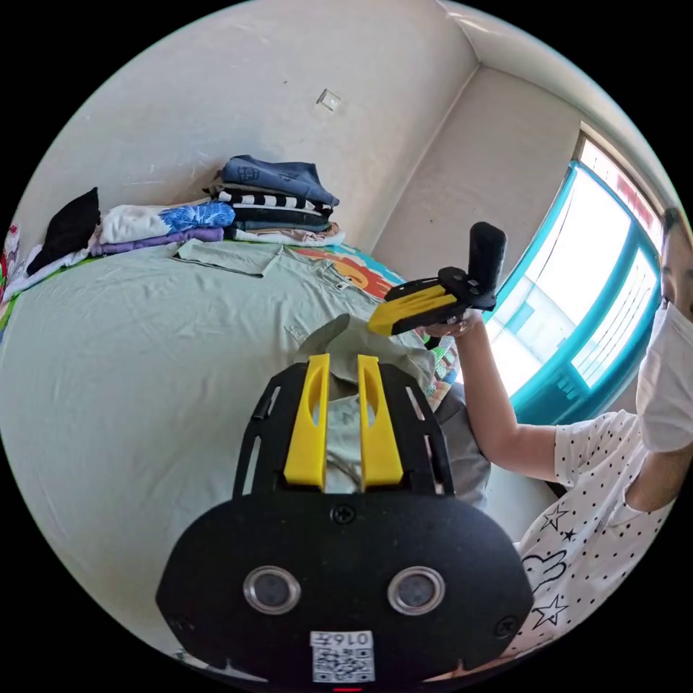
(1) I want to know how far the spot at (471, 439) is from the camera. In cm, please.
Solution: The spot at (471, 439) sits about 41.1 cm away.
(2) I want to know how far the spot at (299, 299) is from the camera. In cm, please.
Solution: The spot at (299, 299) sits about 43.7 cm away.
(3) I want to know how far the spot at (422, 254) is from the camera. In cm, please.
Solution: The spot at (422, 254) sits about 161.6 cm away.
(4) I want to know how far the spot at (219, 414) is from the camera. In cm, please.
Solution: The spot at (219, 414) sits about 20.1 cm away.
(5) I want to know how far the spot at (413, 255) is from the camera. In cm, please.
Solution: The spot at (413, 255) sits about 165.3 cm away.
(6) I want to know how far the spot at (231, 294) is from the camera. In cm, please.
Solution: The spot at (231, 294) sits about 36.4 cm away.
